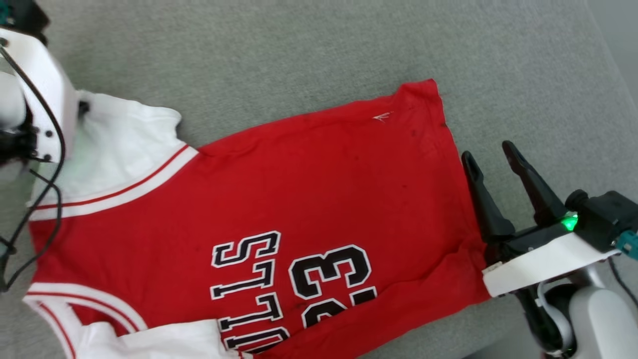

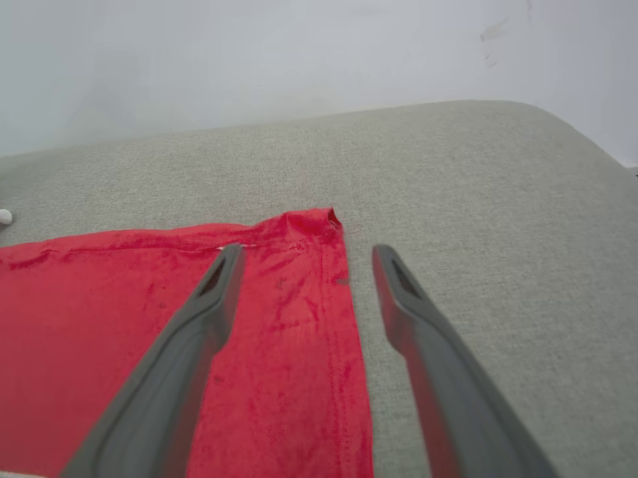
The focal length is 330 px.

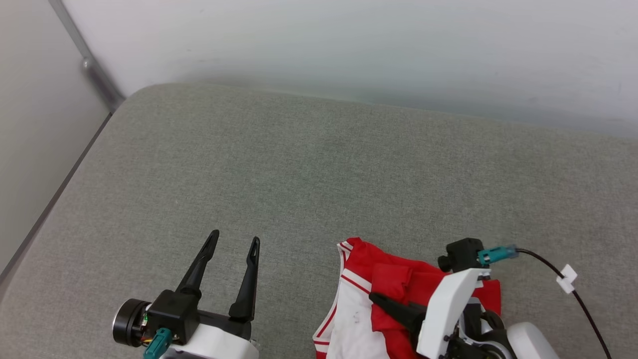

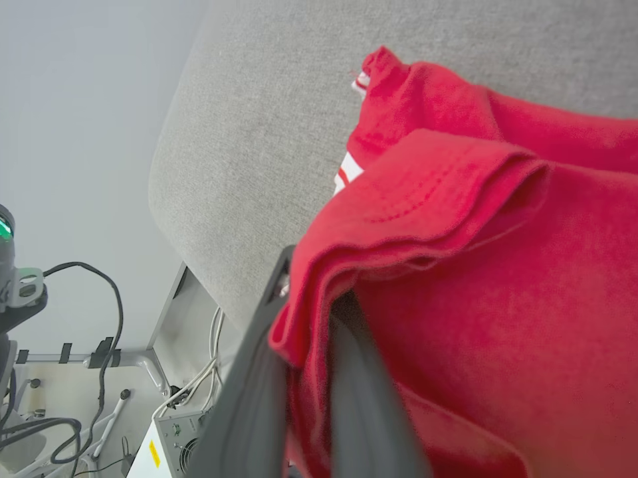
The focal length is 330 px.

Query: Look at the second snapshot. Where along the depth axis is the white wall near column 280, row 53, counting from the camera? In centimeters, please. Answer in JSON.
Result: {"answer_cm": 49.7}
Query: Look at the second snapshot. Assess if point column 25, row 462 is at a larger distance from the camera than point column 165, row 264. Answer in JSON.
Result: {"answer": false}
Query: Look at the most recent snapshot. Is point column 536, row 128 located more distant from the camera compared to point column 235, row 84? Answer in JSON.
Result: {"answer": false}
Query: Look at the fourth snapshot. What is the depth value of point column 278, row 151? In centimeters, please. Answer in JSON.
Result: {"answer_cm": 23.7}
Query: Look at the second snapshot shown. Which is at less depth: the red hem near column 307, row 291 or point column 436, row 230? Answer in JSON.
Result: {"answer": "red hem near column 307, row 291"}
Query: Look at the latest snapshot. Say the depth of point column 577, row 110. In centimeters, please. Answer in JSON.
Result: {"answer_cm": 11.6}
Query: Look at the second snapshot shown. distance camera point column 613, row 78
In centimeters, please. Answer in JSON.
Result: {"answer_cm": 55.8}
